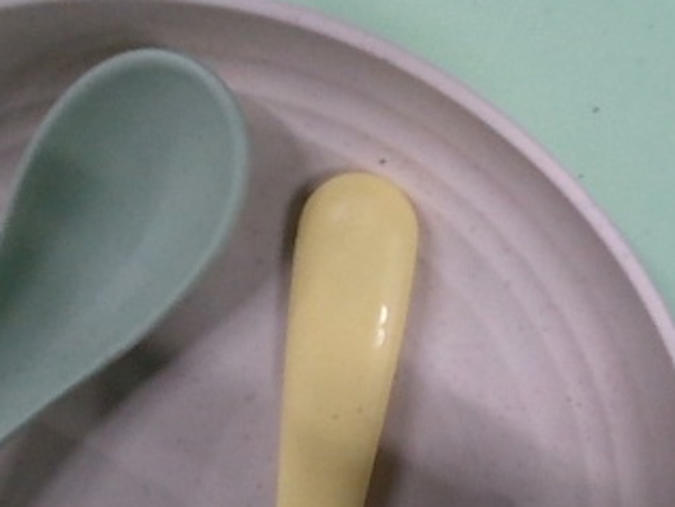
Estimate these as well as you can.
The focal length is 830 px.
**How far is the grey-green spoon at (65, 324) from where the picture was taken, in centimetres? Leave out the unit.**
14.8

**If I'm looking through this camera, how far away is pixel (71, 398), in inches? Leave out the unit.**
6.5

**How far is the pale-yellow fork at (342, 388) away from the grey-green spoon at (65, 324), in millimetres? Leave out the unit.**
50

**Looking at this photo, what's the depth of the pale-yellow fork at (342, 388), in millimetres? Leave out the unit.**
152

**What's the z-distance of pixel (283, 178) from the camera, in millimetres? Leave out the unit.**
157

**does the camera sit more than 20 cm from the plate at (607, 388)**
No.

